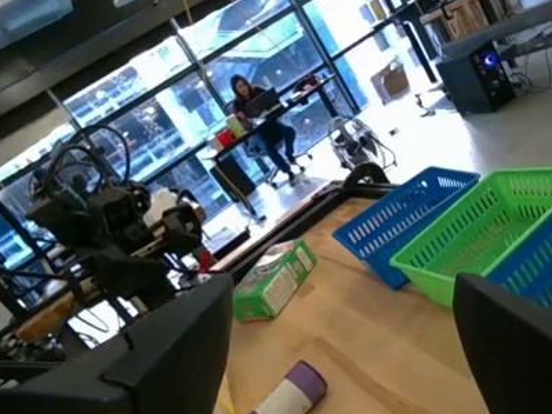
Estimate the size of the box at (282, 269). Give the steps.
Real span: about 13.6 cm
Edges: (241, 319), (305, 243)
Span in pixels = sqrt((305 - 241)^2 + (319 - 243)^2) = 99 px
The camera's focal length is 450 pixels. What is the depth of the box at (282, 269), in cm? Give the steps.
Distance from the camera = focal length * real span / span in pixels = 450 * 13.6 / 99 = 61.8 cm
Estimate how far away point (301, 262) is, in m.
0.623
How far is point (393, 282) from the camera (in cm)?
47.0
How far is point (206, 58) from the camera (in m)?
3.988
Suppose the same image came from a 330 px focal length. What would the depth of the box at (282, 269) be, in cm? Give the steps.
Distance from the camera = focal length * real span / span in pixels = 330 * 13.6 / 99 = 45.3 cm
